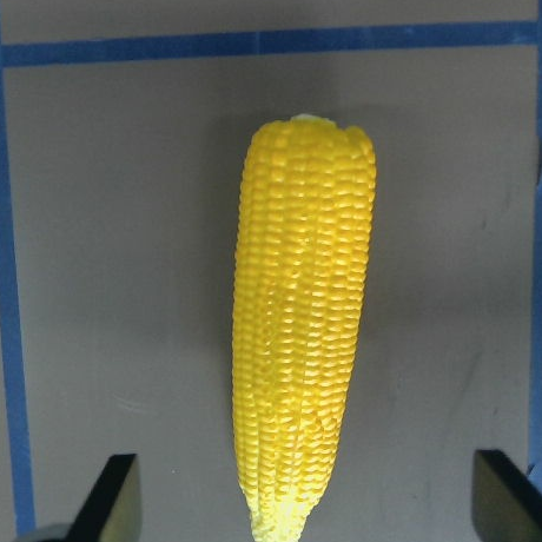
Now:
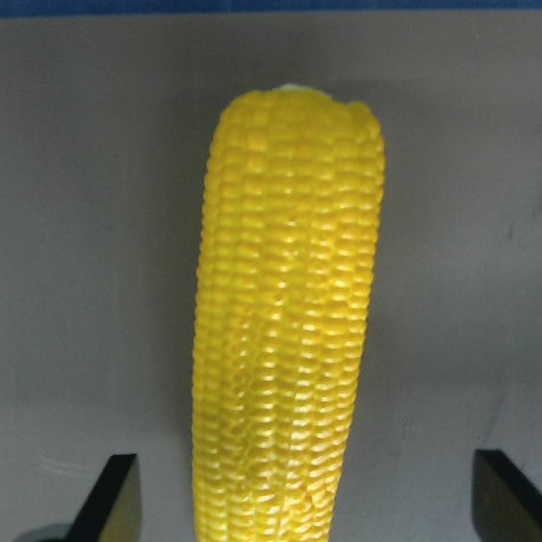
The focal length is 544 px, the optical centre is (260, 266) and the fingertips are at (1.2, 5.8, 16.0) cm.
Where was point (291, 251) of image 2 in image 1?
[303, 238]
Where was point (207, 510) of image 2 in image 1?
[244, 431]
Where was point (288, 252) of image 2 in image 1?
[301, 239]
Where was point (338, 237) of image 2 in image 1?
[338, 228]
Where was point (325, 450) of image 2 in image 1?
[331, 386]
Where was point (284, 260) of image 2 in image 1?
[298, 245]
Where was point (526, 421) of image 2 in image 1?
[498, 375]
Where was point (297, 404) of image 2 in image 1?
[309, 350]
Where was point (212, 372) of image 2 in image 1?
[247, 328]
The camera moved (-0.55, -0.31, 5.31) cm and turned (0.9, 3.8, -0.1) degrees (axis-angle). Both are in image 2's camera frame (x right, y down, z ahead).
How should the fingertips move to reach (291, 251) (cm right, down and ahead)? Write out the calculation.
Match in image 1: (303, 238)
Lens distortion: small
Corrected for the turn = (303, 238) rotated by (-0.9, -3.8, 0.1) degrees = (267, 247)
Shift in x = 267 − 291 = -24 px
Pixels from centre = 267 − 260 = 7 px
Depth = (focal length × move right − pixels from centre × move ahead) ÷ shift = (544 × (-0.55) − 7 × 5.31) ÷ (-24) = (-299.2 − 37.17) ÷ (-24) = -336.37 ÷ (-24) = 14.0 cm
Right of the camera = (x − centre x) × depth ÷ focal length = (291 − 260) × 14.0 ÷ 544 = 0.8 cm
Down from the camera = (y − centre y) × depth ÷ focal length = (251 − 266) × 14.0 ÷ 544 = -0.4 cm
Offset = (right, down, depth) − fingertips = (0.8, -0.4, 14.0) − (1.2, 5.8, 16.0) = (-0.4, -6.2, -2.0) cm
Would the fingertips close on that exact spot? no
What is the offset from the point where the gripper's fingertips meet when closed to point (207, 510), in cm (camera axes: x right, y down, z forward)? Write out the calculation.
Match in image 1: (244, 431)
Lens distortion: small
Corrected for the turn = (244, 431) rotated by (-0.9, -3.8, 0.1) degrees = (207, 441)
Shift in y = 441 − 510 = -69 px
Pixels from centre = 441 − 266 = 175 px
Depth = (focal length × move down − pixels from centre × move ahead) ÷ shift = (544 × (-0.31) − 175 × 5.31) ÷ (-69) = (-168.64 − 929.25) ÷ (-69) = -1097.89 ÷ (-69) = 15.9 cm
Right of the camera = (x − centre x) × depth ÷ focal length = (207 − 260) × 15.9 ÷ 544 = -1.5 cm
Down from the camera = (y − centre y) × depth ÷ focal length = (510 − 266) × 15.9 ÷ 544 = 7.1 cm
Offset = (right, down, depth) − fingertips = (-1.5, 7.1, 15.9) − (1.2, 5.8, 16.0) = (-2.7, 1.3, -0.1) cm
Would the fingertips close on that exact spot? maybe
